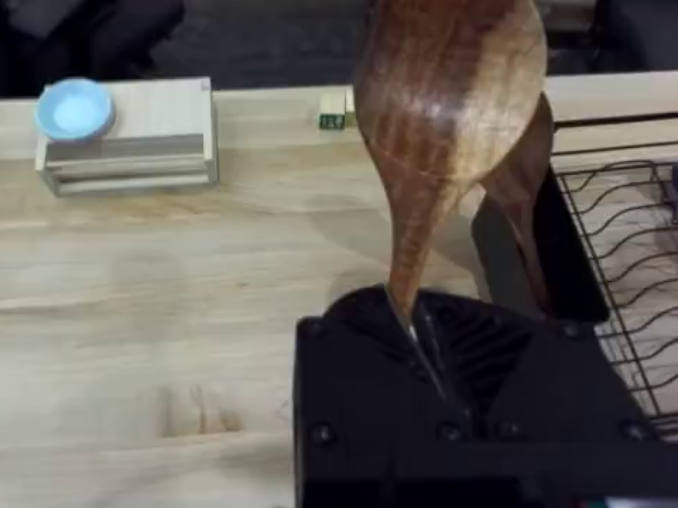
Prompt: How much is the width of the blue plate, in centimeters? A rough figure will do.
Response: To fit around the blue plate, the fingers should spread 8 cm.

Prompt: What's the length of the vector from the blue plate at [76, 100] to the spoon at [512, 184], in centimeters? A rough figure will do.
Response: The distance from the blue plate at [76, 100] to the spoon at [512, 184] is 44 cm.

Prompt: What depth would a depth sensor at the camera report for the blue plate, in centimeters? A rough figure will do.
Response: The distance between the lens and the blue plate is 55 cm.

